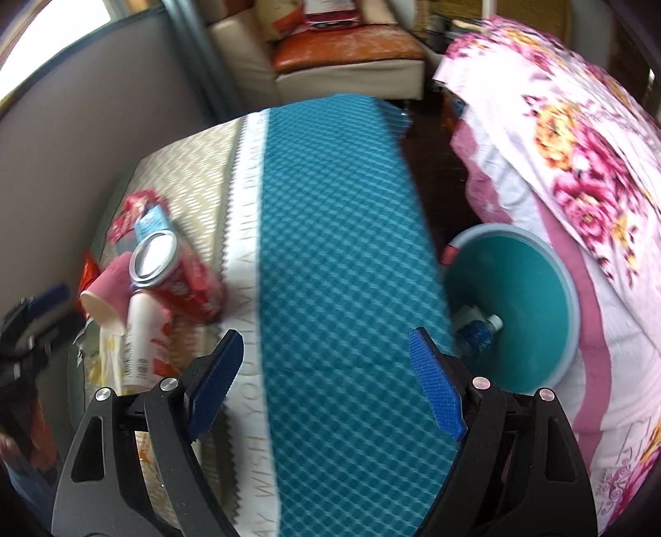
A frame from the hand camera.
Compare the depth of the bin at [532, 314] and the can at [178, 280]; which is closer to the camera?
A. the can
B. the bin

A

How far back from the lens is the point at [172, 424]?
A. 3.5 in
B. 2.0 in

B

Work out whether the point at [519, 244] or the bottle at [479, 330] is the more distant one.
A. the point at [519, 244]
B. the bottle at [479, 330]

B

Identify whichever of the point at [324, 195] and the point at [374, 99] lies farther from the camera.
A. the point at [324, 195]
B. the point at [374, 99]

B

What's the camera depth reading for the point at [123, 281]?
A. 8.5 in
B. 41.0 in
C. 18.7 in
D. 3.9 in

A

